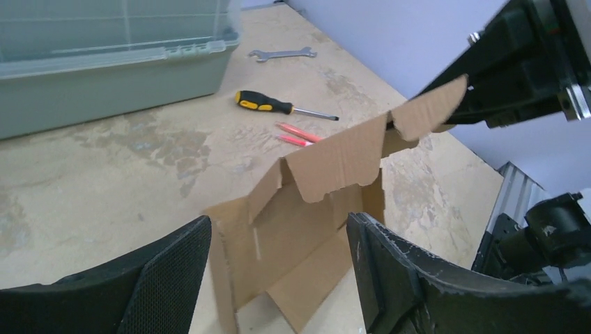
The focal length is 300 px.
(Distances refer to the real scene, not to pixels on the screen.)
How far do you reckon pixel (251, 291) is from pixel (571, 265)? 0.431 m
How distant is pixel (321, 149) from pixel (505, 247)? 0.433 m
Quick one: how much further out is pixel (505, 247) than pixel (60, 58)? 0.180 m
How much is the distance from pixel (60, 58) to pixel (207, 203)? 0.216 m
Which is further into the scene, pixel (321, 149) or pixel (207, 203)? pixel (207, 203)
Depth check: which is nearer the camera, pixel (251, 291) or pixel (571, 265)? pixel (251, 291)
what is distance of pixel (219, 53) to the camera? 0.412 m
